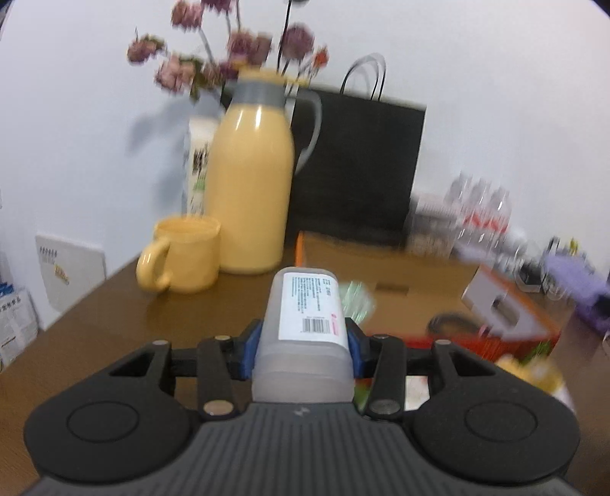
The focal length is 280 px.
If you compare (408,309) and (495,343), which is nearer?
(495,343)

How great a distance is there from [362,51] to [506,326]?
63.0 cm

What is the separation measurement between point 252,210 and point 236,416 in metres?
0.372

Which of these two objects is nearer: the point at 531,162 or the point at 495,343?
the point at 495,343

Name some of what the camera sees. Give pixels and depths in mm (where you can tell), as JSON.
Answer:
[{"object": "frosted plastic bottle", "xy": [305, 332]}, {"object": "cardboard box", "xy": [507, 301], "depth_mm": 351}]

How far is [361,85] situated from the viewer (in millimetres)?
560

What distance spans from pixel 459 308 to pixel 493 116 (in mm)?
514

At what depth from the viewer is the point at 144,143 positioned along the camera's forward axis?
633 millimetres

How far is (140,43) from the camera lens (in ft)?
1.234

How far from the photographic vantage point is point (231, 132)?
37.6 centimetres

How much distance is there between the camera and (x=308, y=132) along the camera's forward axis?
515mm

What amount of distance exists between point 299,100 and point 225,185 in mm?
179

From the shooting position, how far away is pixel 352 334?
0.396 feet

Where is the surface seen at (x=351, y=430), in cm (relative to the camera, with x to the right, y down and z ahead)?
(1.0, 3.7, 5.1)

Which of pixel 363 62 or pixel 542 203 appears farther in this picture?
pixel 542 203

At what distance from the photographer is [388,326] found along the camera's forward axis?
14.18 inches

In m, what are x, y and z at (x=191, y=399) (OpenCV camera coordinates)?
(-0.094, 0.122, 0.204)

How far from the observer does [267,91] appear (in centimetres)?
37.4
